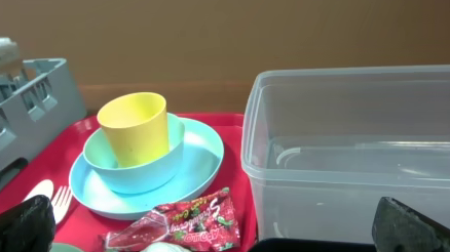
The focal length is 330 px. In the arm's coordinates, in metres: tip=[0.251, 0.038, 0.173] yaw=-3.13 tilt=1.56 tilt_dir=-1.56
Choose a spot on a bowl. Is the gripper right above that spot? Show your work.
Bowl: pixel (140, 178)
Spot straight below the gripper: below the picture
Error right in the picture ≈ -0.094 m
Error up in the picture ≈ 0.202 m
Picture right, in the arm's axes = (cos(yaw), sin(yaw)) = (cos(-3.13), sin(-3.13)) = (-1.000, -0.012)
Picture up, in the arm's axes = (-sin(yaw), cos(yaw)) = (0.012, -1.000)
Move = error right · picture right + error up · picture up = -0.094 · (-1.000, -0.012) + 0.202 · (0.012, -1.000) = (0.096, -0.201) m
Target = tip + move = (0.251, 0.038) + (0.096, -0.201) = (0.347, -0.163) m
Length of the move = √(0.096² + (-0.201)²) = 0.223 m
Lined up (within 0.02 m)? 0.223 ≥ 0.02, so no
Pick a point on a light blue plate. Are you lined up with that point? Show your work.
Light blue plate: pixel (124, 207)
Spot straight below the gripper: below the picture
Error right in the picture ≈ -0.113 m
Error up in the picture ≈ 0.189 m
Picture right, in the arm's axes = (cos(yaw), sin(yaw)) = (cos(-3.13), sin(-3.13)) = (-1.000, -0.012)
Picture up, in the arm's axes = (-sin(yaw), cos(yaw)) = (0.012, -1.000)
Move = error right · picture right + error up · picture up = -0.113 · (-1.000, -0.012) + 0.189 · (0.012, -1.000) = (0.115, -0.188) m
Target = tip + move = (0.251, 0.038) + (0.115, -0.188) = (0.366, -0.150) m
Length of the move = √(0.115² + (-0.188)²) = 0.220 m
Lined up (within 0.02 m)? 0.220 ≥ 0.02, so no
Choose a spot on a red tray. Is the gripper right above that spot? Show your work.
Red tray: pixel (83, 224)
Spot straight below the gripper: below the picture
Error right in the picture ≈ -0.155 m
Error up in the picture ≈ 0.178 m
Picture right, in the arm's axes = (cos(yaw), sin(yaw)) = (cos(-3.13), sin(-3.13)) = (-1.000, -0.012)
Picture up, in the arm's axes = (-sin(yaw), cos(yaw)) = (0.012, -1.000)
Move = error right · picture right + error up · picture up = -0.155 · (-1.000, -0.012) + 0.178 · (0.012, -1.000) = (0.157, -0.176) m
Target = tip + move = (0.251, 0.038) + (0.157, -0.176) = (0.408, -0.138) m
Length of the move = √(0.157² + (-0.176)²) = 0.236 m
Lined up (within 0.02 m)? 0.236 ≥ 0.02, so no
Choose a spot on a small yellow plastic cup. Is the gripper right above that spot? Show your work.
Small yellow plastic cup: pixel (133, 115)
Spot straight below the gripper: below the picture
Error right in the picture ≈ -0.104 m
Error up in the picture ≈ 0.256 m
Picture right, in the arm's axes = (cos(yaw), sin(yaw)) = (cos(-3.13), sin(-3.13)) = (-1.000, -0.012)
Picture up, in the arm's axes = (-sin(yaw), cos(yaw)) = (0.012, -1.000)
Move = error right · picture right + error up · picture up = -0.104 · (-1.000, -0.012) + 0.256 · (0.012, -1.000) = (0.107, -0.255) m
Target = tip + move = (0.251, 0.038) + (0.107, -0.255) = (0.358, -0.217) m
Length of the move = √(0.107² + (-0.255)²) = 0.277 m
Lined up (within 0.02 m)? 0.277 ≥ 0.02, so no
